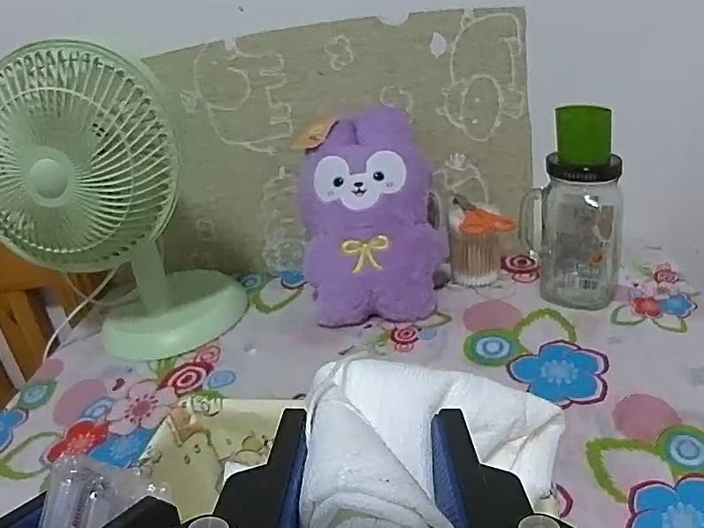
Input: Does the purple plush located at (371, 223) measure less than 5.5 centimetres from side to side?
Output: No
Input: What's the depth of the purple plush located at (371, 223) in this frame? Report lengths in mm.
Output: ~502 millimetres
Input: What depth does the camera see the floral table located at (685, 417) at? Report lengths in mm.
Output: ~344 millimetres
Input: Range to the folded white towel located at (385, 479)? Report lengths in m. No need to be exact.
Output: ~0.09 metres
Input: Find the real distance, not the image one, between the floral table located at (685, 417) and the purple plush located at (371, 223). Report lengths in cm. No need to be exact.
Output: ~32 centimetres
